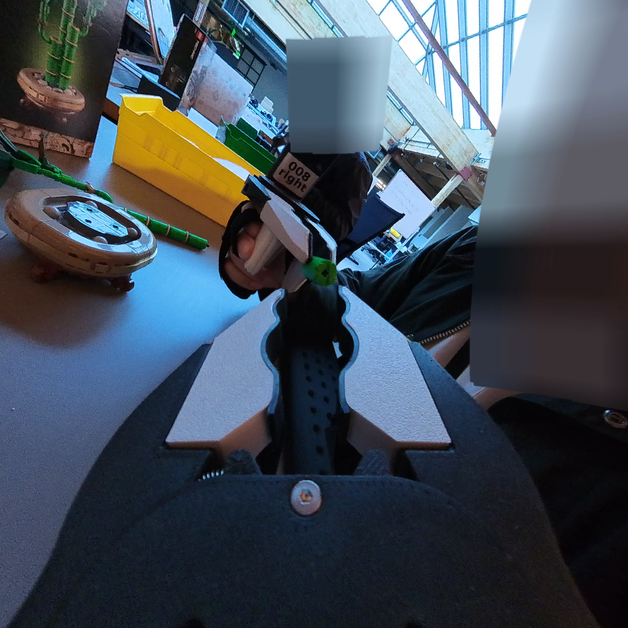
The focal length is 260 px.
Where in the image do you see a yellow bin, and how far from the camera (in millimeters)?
[176,159], 450 millimeters

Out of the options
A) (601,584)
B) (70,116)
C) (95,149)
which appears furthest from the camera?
(95,149)

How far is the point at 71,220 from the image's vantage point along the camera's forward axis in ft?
0.730

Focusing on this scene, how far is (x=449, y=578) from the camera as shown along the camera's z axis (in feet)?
0.134

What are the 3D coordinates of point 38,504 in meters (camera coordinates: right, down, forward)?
(-0.142, 0.098, 0.136)

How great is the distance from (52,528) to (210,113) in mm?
1654

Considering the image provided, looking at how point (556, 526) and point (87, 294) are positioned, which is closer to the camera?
point (556, 526)

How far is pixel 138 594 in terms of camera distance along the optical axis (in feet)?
0.130

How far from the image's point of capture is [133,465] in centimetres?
5.9

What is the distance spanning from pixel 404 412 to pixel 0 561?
19.1 centimetres

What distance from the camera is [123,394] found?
19.8 cm

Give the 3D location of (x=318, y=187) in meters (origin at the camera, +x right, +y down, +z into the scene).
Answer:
(0.020, -0.525, 1.092)

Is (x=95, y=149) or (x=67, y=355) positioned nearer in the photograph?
(x=67, y=355)

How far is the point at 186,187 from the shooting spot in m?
0.482

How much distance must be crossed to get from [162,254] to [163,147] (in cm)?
21.8

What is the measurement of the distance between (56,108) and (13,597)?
483 mm

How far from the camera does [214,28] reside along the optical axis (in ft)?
16.394

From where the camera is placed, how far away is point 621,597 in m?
0.154
